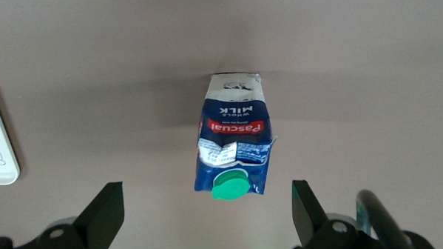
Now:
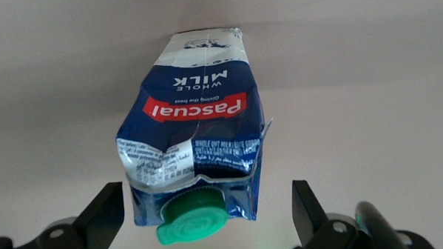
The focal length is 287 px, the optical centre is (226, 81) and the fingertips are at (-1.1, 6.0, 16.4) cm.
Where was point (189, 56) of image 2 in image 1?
[228, 94]
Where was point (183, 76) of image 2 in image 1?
[225, 107]
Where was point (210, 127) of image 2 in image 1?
[244, 137]
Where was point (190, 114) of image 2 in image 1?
[231, 130]
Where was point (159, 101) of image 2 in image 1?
[214, 121]
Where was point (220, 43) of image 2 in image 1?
[247, 86]
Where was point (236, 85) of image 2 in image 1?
[257, 116]
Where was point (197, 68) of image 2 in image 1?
[233, 102]
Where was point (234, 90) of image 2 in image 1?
[256, 118]
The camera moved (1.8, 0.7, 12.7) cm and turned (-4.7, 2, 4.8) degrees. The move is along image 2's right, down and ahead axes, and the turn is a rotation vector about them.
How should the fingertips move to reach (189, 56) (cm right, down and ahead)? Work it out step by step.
Same point in image 1: (228, 94)
Lens distortion: small
Without the rotation = (228, 94) rotated by (4.7, -2, -4.8) degrees = (218, 71)
Shift in x = 218 - 189 = 29 px
Pixels from centre = 218 - 226 = -8 px
Depth = (focal length * move right - pixels from centre * move ahead) / shift = (287 * 1.8 - (-8) * 12.7) / 29 = (516.6 - (-101.6)) / 29 = 618.2 / 29 = 21.3 cm
Right of the camera = (x - centre x) * depth / focal length = (189 - 226) * 21.3 / 287 = -2.7 cm
Down from the camera = (y - centre y) * depth / focal length = (56 - 81) * 21.3 / 287 = -1.9 cm
From the fingertips = (right, down, depth) - fingertips = (-2.7, -1.9, 21.3) - (-1.1, 6.0, 16.4) = (-1.6, -7.9, 4.9) cm
Would closing now pinch that exact spot? no
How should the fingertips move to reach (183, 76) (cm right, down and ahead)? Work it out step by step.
Same point in image 1: (225, 107)
Lens distortion: small
Without the rotation = (225, 107) rotated by (4.7, -2, -4.8) degrees = (216, 84)
Shift in x = 216 - 183 = 33 px
Pixels from centre = 216 - 226 = -10 px
Depth = (focal length * move right - pixels from centre * move ahead) / shift = (287 * 1.8 - (-10) * 12.7) / 33 = (516.6 - (-127)) / 33 = 643.6 / 33 = 19.5 cm
Right of the camera = (x - centre x) * depth / focal length = (183 - 226) * 19.5 / 287 = -2.9 cm
Down from the camera = (y - centre y) * depth / focal length = (76 - 81) * 19.5 / 287 = -0.3 cm
From the fingertips = (right, down, depth) - fingertips = (-2.9, -0.3, 19.5) - (-1.1, 6.0, 16.4) = (-1.8, -6.3, 3.1) cm
Would closing now pinch that exact spot? no
